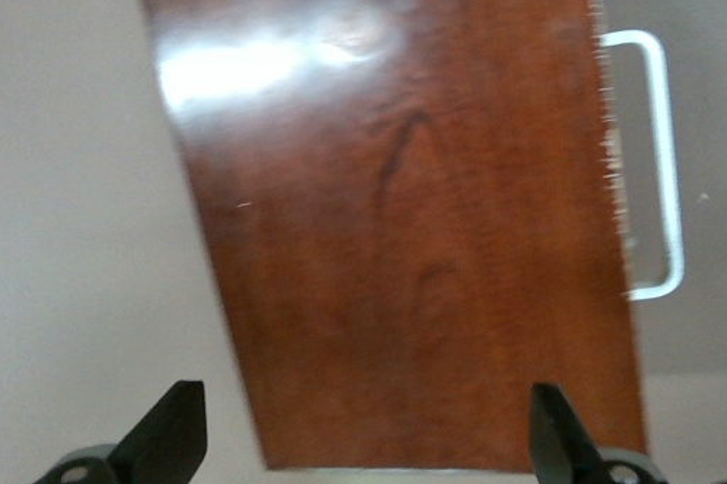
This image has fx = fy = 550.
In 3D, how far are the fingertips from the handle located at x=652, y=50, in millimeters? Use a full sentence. Measured from the fingertips, the handle located at x=652, y=50 is 413 mm away.
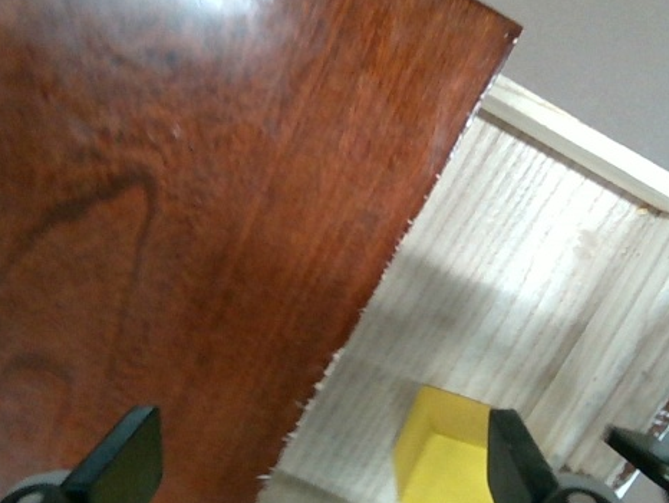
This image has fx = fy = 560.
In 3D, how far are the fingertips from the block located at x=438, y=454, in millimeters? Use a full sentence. Measured from the fingertips, the block located at x=438, y=454 is 134 mm away.
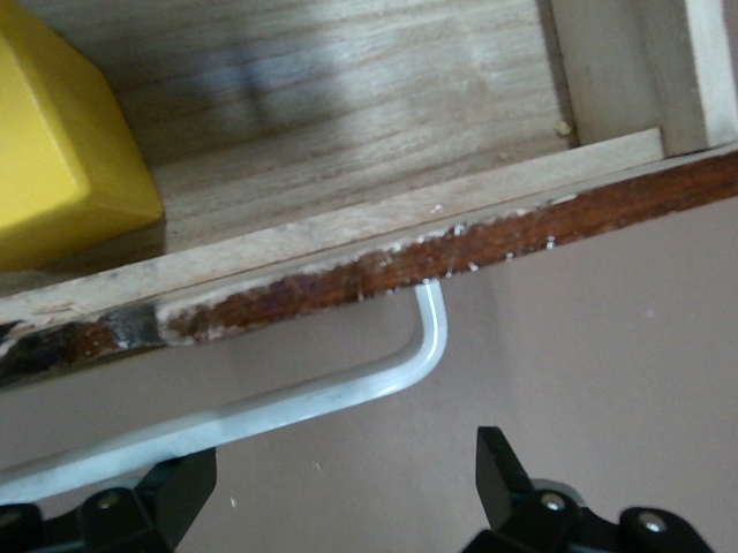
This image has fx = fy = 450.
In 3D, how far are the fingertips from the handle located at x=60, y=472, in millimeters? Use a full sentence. Measured from the fingertips, the handle located at x=60, y=472 is 87 mm away.
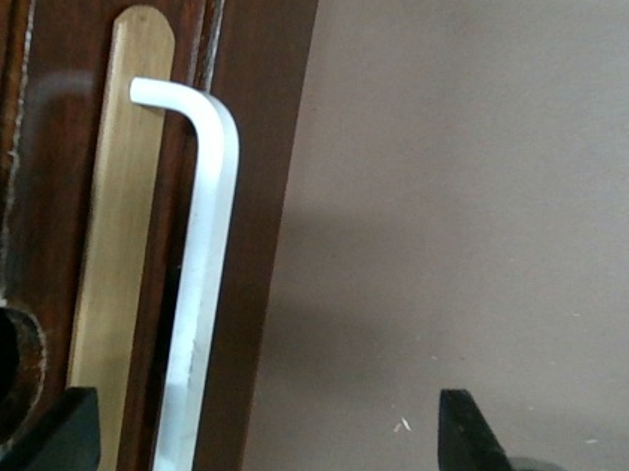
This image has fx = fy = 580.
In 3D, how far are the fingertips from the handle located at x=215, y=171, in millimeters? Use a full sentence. Measured from the fingertips, the handle located at x=215, y=171 is 73 mm away.
